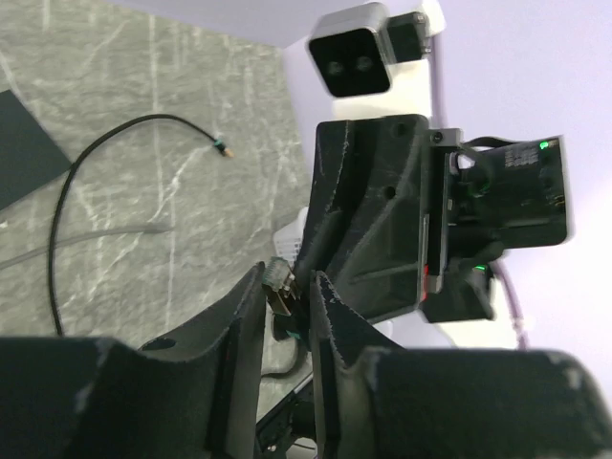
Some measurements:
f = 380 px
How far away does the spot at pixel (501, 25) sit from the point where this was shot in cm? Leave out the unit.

63.9

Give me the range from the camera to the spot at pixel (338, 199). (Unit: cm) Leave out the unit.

19.1

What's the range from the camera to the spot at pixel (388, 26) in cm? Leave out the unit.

19.0

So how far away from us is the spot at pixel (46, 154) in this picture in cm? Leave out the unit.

42.7

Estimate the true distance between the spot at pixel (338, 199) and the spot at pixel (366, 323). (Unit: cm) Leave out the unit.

10.9

